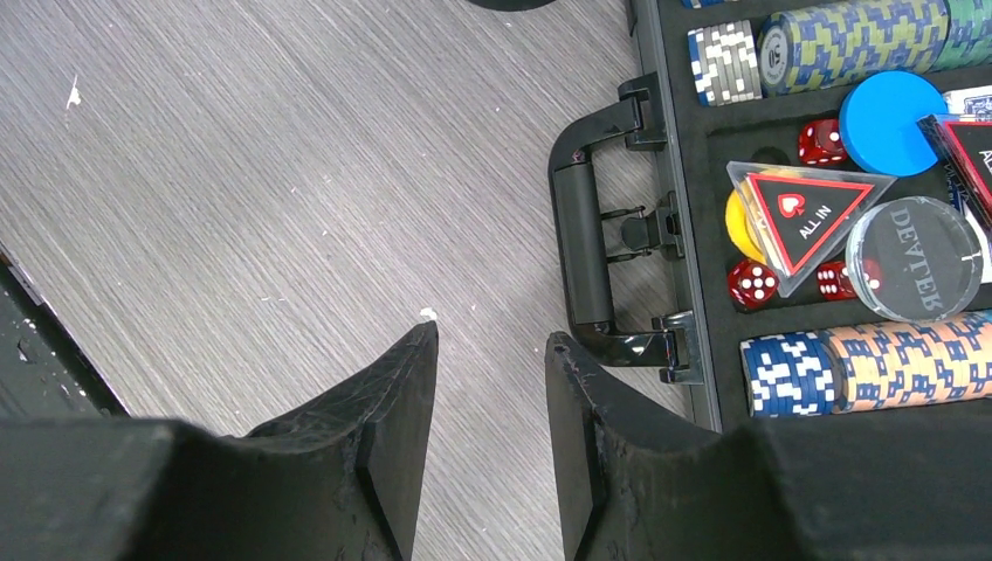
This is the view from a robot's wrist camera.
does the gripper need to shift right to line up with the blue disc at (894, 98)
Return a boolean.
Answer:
true
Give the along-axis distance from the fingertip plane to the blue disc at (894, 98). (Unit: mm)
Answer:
133 mm
